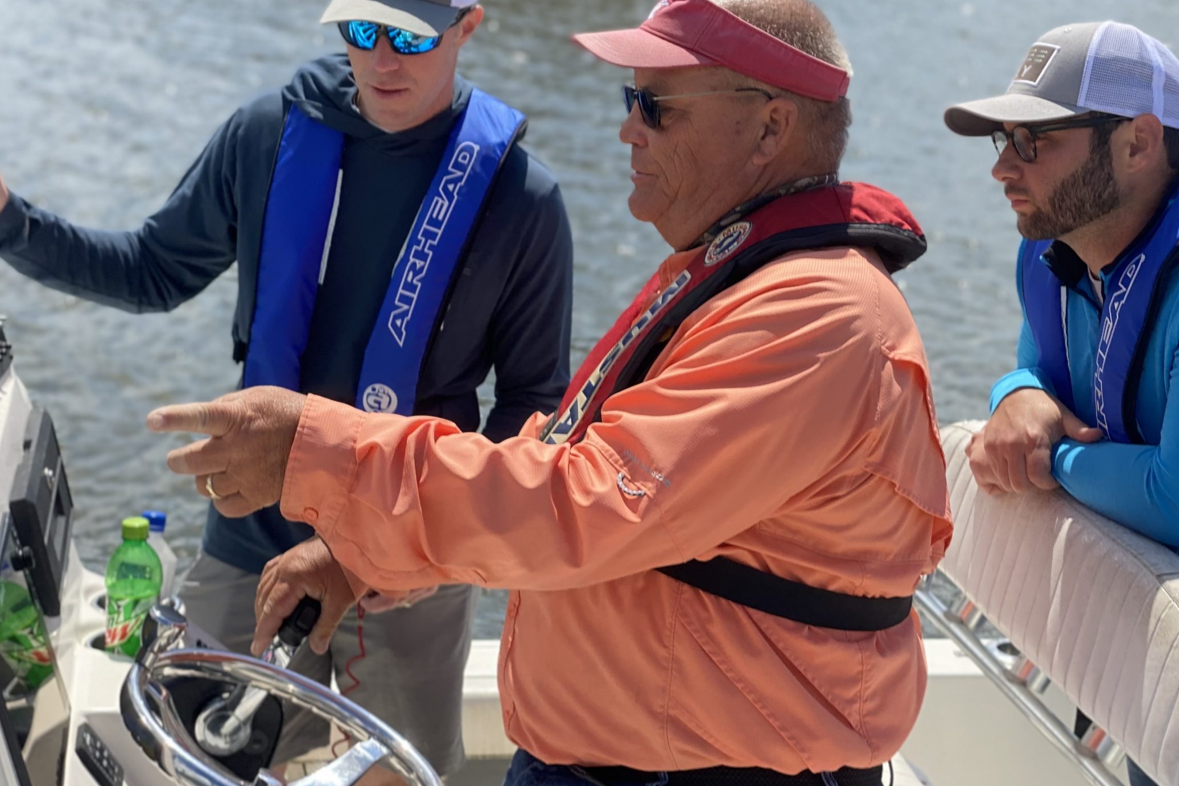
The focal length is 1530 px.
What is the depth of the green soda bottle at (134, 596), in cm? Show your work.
Edge pixels: (133, 516), (133, 657)
Physical span ≈ 23.4 cm
Span in the image = 657 - 516 = 141 px
Distance from the camera = focal length * physical span / span in the image = 1530 * 23.4 / 141 = 253.9 cm
